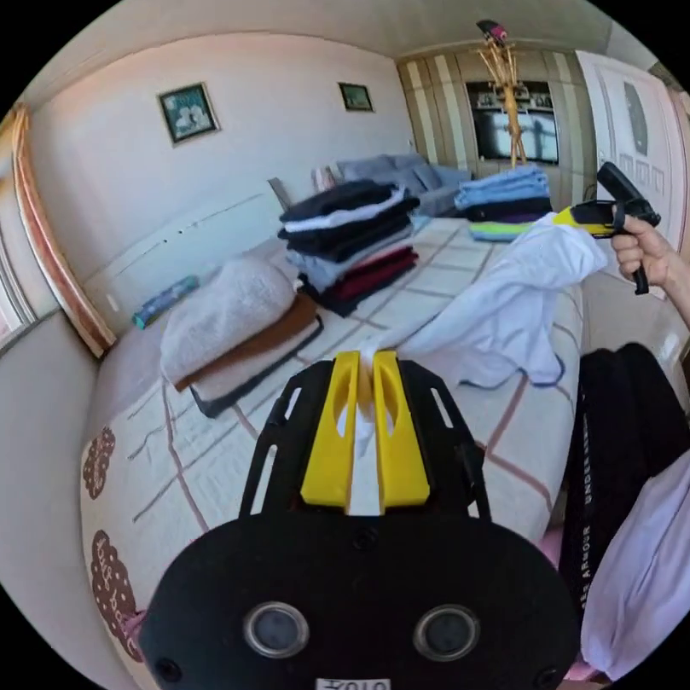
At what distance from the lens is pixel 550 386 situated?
0.405 m

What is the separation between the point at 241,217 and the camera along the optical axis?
2264mm

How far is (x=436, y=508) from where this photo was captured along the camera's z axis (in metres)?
0.055

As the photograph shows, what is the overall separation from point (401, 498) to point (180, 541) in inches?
24.65

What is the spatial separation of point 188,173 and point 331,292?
237.6 centimetres

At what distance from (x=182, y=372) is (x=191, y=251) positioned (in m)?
2.188

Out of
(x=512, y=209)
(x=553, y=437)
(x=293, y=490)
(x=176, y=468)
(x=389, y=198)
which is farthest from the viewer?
(x=512, y=209)

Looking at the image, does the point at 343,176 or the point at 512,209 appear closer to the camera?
the point at 512,209

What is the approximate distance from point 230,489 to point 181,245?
2.438 metres

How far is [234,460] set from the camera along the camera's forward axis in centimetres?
49.8

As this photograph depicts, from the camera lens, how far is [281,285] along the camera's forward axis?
2.026 ft

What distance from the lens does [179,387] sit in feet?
1.659

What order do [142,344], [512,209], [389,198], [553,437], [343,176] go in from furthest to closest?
[343,176]
[142,344]
[512,209]
[389,198]
[553,437]

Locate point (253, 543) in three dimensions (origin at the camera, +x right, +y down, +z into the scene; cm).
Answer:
(-2.3, 4.7, 4.3)

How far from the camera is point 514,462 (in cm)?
32.9

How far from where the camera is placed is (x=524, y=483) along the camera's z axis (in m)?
0.300

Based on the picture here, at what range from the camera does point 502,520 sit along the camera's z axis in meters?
0.268

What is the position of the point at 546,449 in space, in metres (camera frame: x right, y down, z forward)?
(0.380, 0.194, 0.326)

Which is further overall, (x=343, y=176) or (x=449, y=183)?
(x=449, y=183)

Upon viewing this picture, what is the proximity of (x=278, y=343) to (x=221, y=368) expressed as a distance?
175 mm

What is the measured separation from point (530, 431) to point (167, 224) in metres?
2.901

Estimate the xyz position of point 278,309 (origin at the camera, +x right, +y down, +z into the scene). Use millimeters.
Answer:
(-180, -98, 632)

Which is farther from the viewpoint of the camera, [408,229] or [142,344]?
[142,344]
